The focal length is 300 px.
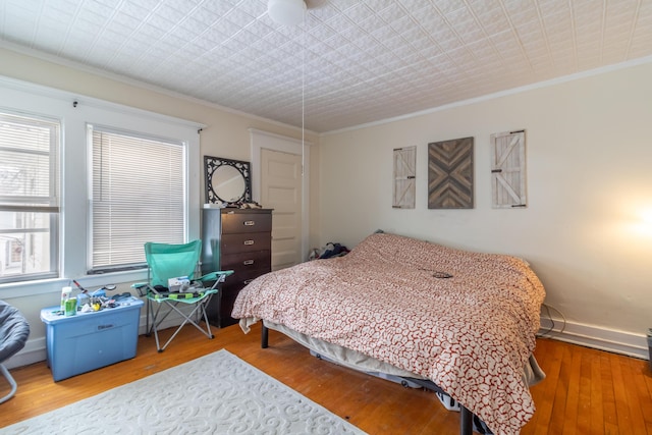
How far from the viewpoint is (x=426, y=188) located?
375cm

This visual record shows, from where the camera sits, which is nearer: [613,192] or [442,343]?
[442,343]

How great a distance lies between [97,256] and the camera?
2783 mm

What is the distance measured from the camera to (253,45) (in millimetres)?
2324

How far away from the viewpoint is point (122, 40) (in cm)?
226

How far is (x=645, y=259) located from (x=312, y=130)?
4043 mm

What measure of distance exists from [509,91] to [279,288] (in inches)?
121

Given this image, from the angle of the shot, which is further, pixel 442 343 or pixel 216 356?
pixel 216 356

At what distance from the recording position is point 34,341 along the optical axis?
2426 mm

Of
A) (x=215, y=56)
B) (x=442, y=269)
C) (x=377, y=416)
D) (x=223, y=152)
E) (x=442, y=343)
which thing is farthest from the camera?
(x=223, y=152)

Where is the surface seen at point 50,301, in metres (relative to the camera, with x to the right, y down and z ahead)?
(-2.31, 0.70, 2.51)

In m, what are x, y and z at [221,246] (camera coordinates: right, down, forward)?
(-1.10, 0.30, 3.16)

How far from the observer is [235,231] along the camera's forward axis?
3281mm

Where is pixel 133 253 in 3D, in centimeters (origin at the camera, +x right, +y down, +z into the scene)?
(-193, 36, 302)

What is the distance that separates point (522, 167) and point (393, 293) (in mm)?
2073

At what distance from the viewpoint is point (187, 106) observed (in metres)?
3.34

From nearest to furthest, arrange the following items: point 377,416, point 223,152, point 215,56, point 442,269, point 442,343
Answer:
point 442,343
point 377,416
point 215,56
point 442,269
point 223,152

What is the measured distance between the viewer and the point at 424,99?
3410 mm

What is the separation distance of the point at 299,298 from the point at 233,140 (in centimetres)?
238

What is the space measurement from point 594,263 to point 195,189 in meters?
4.06

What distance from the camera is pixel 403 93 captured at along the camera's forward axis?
3240mm

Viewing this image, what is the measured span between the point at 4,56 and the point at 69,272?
5.75 ft

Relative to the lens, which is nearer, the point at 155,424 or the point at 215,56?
the point at 155,424
